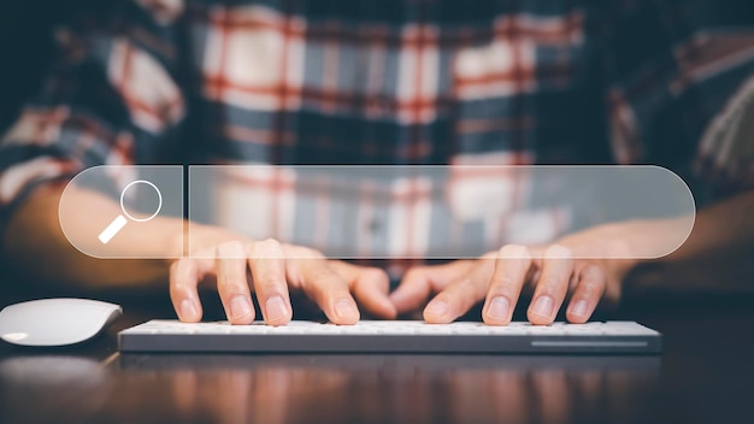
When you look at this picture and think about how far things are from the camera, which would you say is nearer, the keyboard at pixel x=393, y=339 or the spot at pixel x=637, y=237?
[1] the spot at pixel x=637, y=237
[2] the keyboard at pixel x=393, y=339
2
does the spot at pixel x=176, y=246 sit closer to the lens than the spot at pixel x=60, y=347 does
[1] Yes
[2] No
2
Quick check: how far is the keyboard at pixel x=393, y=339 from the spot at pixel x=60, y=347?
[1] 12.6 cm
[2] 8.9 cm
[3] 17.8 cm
3
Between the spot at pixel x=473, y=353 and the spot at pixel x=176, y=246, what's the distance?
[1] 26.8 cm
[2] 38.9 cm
1
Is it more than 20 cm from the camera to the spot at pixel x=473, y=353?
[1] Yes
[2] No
1
